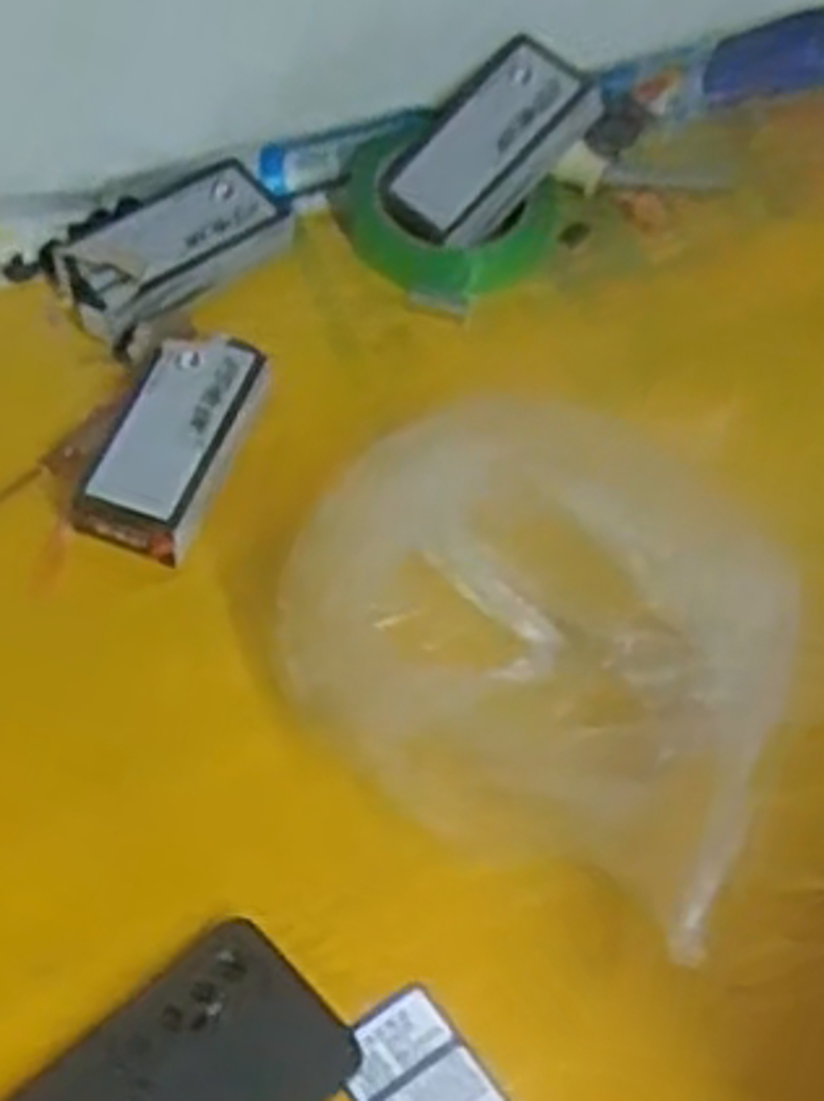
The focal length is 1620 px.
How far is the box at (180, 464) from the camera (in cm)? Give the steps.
Endpoints: (223, 336), (119, 546)
Physical span ~ 10.7 cm
Apparent span = sqrt((223 - 119)**2 + (546 - 336)**2) = 234 px
Distance from the camera = focal length * physical span / apparent span = 1620 * 10.7 / 234 = 74.1 cm
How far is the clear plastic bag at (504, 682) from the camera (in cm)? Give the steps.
Endpoints: (286, 554), (754, 804)
Physical span ~ 20.6 cm
Apparent span = sqrt((754 - 286)**2 + (804 - 554)**2) = 531 px
Distance from the camera = focal length * physical span / apparent span = 1620 * 20.6 / 531 = 62.8 cm
